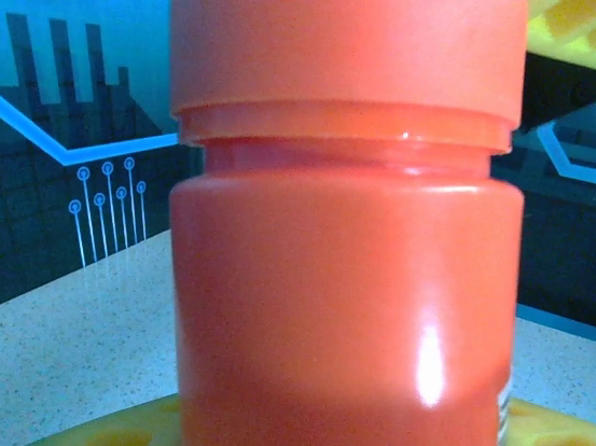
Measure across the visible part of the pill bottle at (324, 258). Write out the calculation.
Actual size ≈ 4.6 cm
Opposite edges: (172, 258), (518, 258)
Size in the image = 518 - 172 = 346 px
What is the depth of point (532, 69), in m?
0.120
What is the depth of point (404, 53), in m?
0.044
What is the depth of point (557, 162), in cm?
57.0
